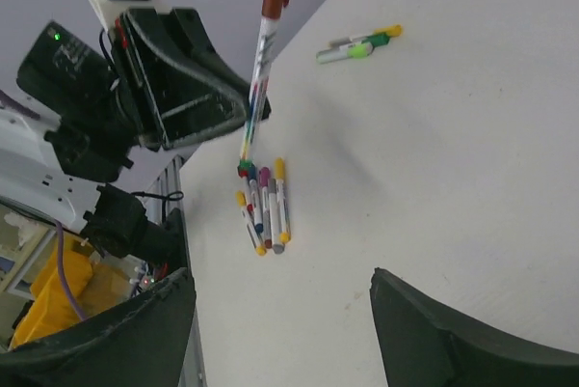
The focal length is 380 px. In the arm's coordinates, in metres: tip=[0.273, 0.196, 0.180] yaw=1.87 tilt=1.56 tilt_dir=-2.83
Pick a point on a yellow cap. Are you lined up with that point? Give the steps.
Yellow cap: at (279, 165)
Going straight down, the gripper lands at: (451, 374)
Offset right in the picture ≈ -0.149 m
Offset up in the picture ≈ 0.304 m
Picture right, in the arm's axes = (cos(yaw), sin(yaw)) = (cos(1.87), sin(1.87)) = (-0.295, 0.956)
Picture up, in the arm's axes = (-sin(yaw), cos(yaw)) = (-0.956, -0.295)
Move = offset right × picture right + offset up × picture up = -0.149 × (-0.295, 0.956) + 0.304 × (-0.956, -0.295) = (-0.247, -0.232) m
Target = tip + move = (0.273, 0.196) + (-0.247, -0.232) = (0.026, -0.036) m
Length of the move = √((-0.247)² + (-0.232)²) = 0.339 m
Lined up (within 0.02 m)? 0.339 ≥ 0.02, so no
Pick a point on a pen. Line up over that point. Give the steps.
Pen: at (260, 250)
Going straight down, the gripper lands at: (451, 374)
Offset right in the picture ≈ -0.180 m
Offset up in the picture ≈ 0.181 m
Picture right, in the arm's axes = (cos(yaw), sin(yaw)) = (cos(1.87), sin(1.87)) = (-0.295, 0.956)
Picture up, in the arm's axes = (-sin(yaw), cos(yaw)) = (-0.956, -0.295)
Move = offset right × picture right + offset up × picture up = -0.180 × (-0.295, 0.956) + 0.181 × (-0.956, -0.295) = (-0.120, -0.225) m
Target = tip + move = (0.273, 0.196) + (-0.120, -0.225) = (0.153, -0.029) m
Length of the move = √((-0.120)² + (-0.225)²) = 0.255 m
Lined up before moving (within 0.02 m)? 0.255 ≥ 0.02, so no
